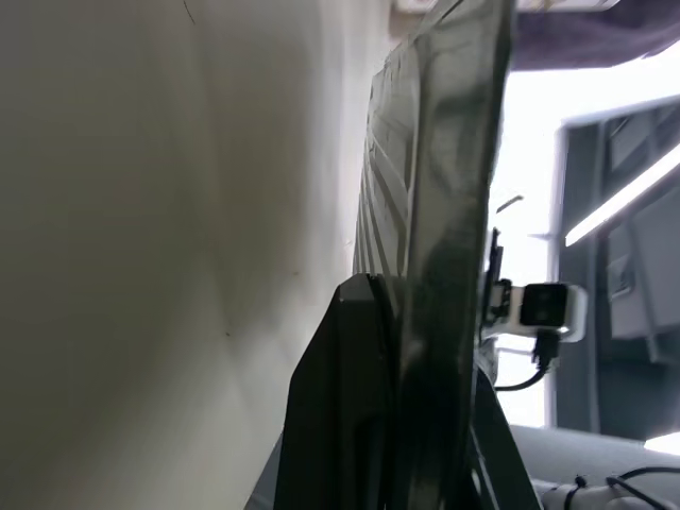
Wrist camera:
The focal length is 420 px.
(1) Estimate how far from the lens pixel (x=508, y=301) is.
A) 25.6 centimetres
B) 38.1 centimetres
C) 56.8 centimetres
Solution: B
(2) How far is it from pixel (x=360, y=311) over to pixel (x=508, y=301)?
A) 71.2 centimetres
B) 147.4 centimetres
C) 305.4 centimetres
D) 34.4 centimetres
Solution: D
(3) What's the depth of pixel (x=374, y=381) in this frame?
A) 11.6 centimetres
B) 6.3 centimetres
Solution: B
